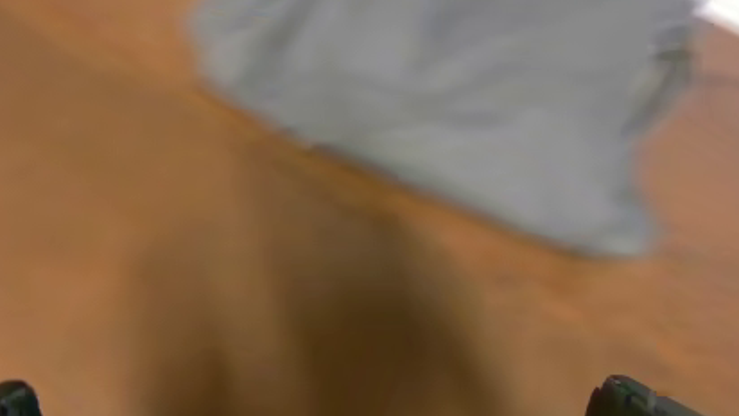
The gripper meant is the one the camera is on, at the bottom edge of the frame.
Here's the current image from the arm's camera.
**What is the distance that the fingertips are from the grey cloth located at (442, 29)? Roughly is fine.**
28 cm in a straight line.

